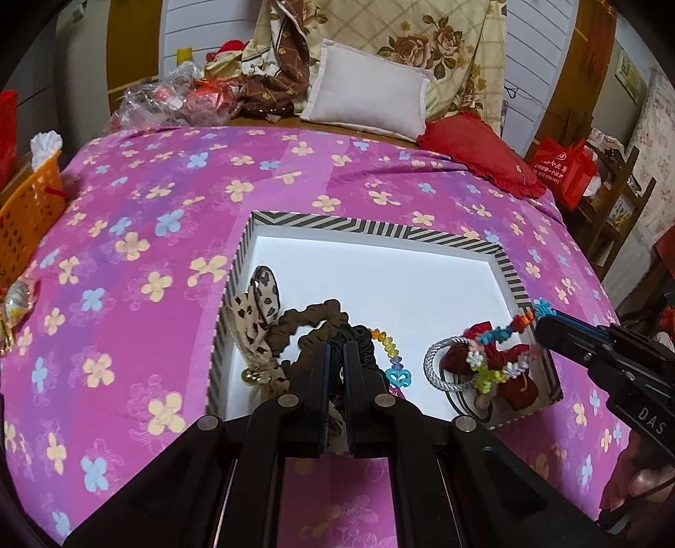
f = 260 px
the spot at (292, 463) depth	6.1 inches
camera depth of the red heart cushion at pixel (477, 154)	22.8 inches
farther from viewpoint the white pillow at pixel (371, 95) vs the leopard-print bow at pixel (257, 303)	the white pillow
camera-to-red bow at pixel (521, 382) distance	7.4 inches
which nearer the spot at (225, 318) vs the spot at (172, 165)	the spot at (225, 318)
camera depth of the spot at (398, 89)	26.4 inches
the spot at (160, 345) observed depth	7.4 inches
